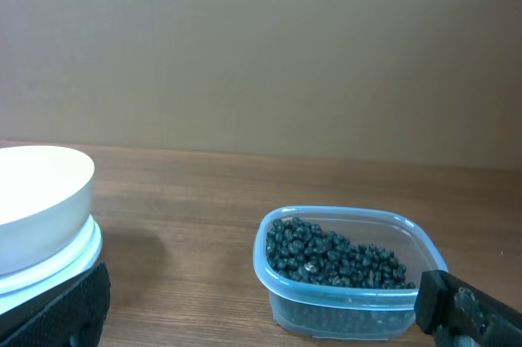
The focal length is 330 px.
TCP lateral offset to the white bowl near 20,186 (millimetres) ... left 284
forward gap from the fingertips along the approach axis to the white bowl near 20,186 (millimetres) ... 251
